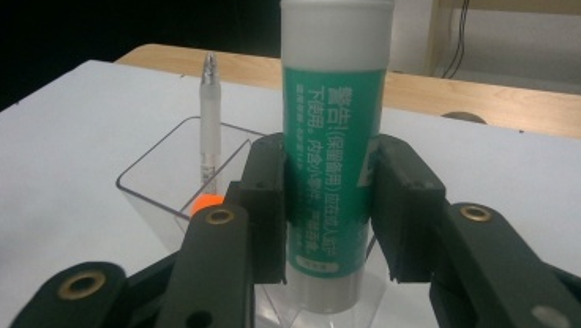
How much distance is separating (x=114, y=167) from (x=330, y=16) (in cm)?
33.2

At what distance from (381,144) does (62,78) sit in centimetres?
57.9

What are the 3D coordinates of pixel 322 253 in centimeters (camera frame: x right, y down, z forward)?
(0.9, 2.5, 9.7)

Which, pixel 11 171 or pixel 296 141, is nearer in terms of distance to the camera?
pixel 296 141

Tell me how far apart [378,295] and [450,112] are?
9.24 inches

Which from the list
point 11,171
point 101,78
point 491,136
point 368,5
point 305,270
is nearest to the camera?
point 368,5

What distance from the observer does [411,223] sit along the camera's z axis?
7.5cm

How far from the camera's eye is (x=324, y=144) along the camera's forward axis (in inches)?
3.40

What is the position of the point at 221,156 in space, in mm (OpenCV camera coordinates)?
(-39, -4, 196)

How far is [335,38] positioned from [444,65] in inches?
66.97

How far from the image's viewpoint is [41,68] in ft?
2.724

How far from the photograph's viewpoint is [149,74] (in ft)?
1.603

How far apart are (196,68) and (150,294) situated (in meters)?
0.500

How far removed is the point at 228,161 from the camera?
0.189m

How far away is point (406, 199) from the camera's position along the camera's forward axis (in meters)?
0.074

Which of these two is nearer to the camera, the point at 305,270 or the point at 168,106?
the point at 305,270

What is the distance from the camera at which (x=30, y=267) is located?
27.5cm

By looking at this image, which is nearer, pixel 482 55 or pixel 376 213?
pixel 376 213

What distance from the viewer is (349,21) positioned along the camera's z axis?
7.6 centimetres

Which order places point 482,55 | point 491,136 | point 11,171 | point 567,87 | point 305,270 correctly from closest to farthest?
point 305,270 < point 491,136 < point 11,171 < point 567,87 < point 482,55

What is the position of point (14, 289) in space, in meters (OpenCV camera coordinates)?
(-0.205, 0.094, 0.262)

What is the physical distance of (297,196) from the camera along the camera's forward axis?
9.4 cm

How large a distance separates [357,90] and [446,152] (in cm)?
24.5
